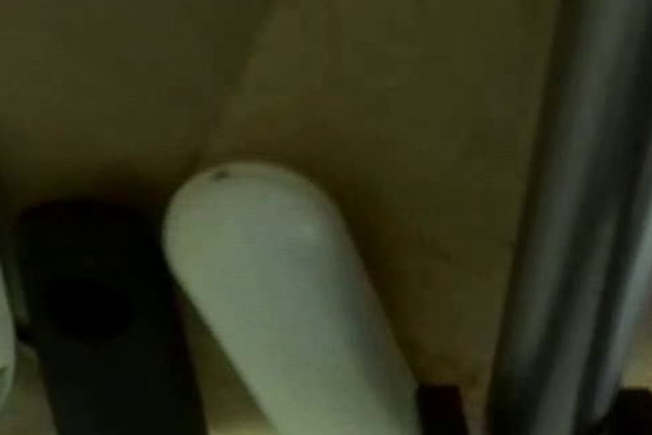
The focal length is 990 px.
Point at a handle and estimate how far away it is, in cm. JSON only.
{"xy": [100, 288], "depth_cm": 15.7}
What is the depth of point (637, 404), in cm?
15.7
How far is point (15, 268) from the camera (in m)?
0.170
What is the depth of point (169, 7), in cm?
13.5
